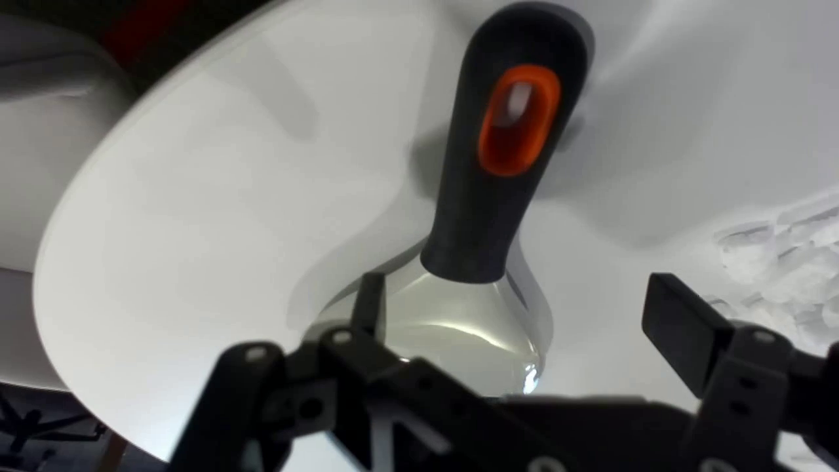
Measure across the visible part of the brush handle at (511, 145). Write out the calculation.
Actual size ≈ 3.8 cm
Opposite edges: (450, 125), (549, 158)
Apparent size = √((549 - 450)² + (158 - 125)²) = 104 px
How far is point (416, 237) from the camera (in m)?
0.243
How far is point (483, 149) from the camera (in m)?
0.173
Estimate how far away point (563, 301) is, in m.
0.270
